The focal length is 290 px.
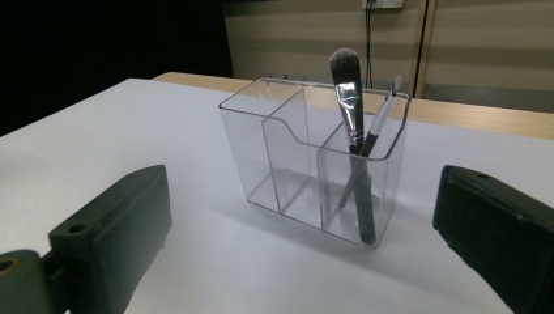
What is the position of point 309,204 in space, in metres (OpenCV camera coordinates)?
(0.025, 0.038, 0.220)

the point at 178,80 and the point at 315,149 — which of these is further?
the point at 178,80

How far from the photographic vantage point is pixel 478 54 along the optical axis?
3.896 ft

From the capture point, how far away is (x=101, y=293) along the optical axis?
2.38 inches

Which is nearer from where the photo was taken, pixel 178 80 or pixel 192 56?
pixel 178 80

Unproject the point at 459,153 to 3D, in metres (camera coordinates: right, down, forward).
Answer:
(0.185, -0.002, 0.285)

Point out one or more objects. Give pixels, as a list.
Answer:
- clear organizer (286, 164)

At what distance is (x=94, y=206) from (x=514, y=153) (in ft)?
1.13

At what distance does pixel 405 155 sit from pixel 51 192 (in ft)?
1.32

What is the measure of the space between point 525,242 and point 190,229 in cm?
23.7

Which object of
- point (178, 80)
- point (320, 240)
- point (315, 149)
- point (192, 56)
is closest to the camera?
point (315, 149)

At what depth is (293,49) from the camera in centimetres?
157.3

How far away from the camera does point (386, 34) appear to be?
130.8 cm

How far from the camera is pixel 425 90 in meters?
1.42

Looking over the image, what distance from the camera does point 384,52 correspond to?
4.441ft

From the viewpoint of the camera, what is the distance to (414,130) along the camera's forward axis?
32.9 centimetres

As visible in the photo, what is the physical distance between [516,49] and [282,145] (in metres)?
1.39

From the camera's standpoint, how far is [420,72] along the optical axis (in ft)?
4.37
